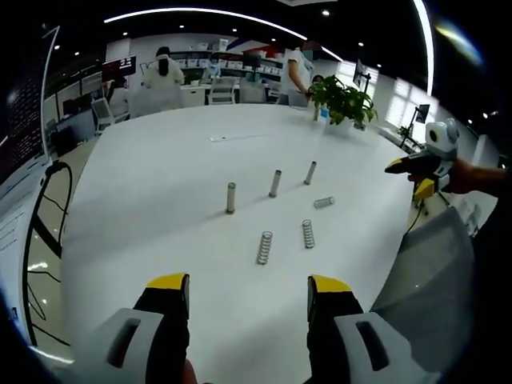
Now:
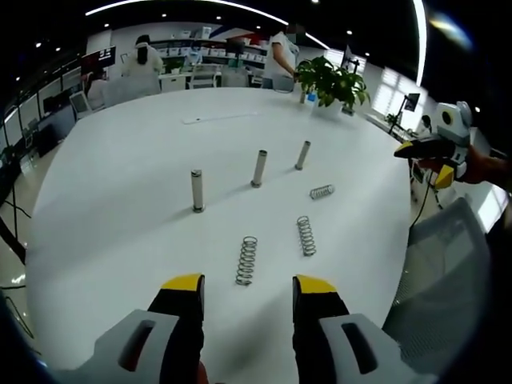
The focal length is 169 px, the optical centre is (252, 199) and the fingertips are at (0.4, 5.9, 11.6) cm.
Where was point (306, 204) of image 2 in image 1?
[310, 211]
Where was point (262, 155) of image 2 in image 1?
[277, 174]
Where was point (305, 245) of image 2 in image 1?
[306, 240]
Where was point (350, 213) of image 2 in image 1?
[347, 219]
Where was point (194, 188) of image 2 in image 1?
[229, 196]
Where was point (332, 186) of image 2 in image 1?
[333, 197]
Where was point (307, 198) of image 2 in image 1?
[311, 207]
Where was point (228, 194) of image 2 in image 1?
[252, 202]
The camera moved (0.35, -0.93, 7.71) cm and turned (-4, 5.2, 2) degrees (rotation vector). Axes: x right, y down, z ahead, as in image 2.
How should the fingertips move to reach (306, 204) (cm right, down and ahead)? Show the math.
Same point in image 1: (310, 211)
Lens distortion: too large to triangulate
Estimated depth ≈ 24.6 cm
Right of the camera ≈ 8.2 cm
Down from the camera ≈ 0.7 cm
From the fingertips = (right, down, depth) - fingertips = (8.2, 0.7, 24.6) - (0.4, 5.9, 11.6) = (7.8, -5.2, 13.0) cm
Is that point where the fingertips would close? no
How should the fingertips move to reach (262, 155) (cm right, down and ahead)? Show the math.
Same point in image 1: (277, 174)
Lens distortion: small
With the camera's turn undone = (277, 174) rotated by (4, -5.2, -2) degrees = (261, 161)
Parallax in y = 161 - 155 = 6 px, too small to triangulate
Estimated depth ≈ 21.8 cm
Right of the camera = (x - centre x) · depth / focal length = (262 - 252) · 21.8 / 169 = 1.3 cm
Down from the camera = (y - centre y) · depth / focal length = (155 - 199) · 21.8 / 169 = -5.7 cm
From the fingertips = (right, down, depth) - fingertips = (1.3, -5.7, 21.8) - (0.4, 5.9, 11.6) = (0.9, -11.6, 10.2) cm
Is that point where the fingertips would close? no
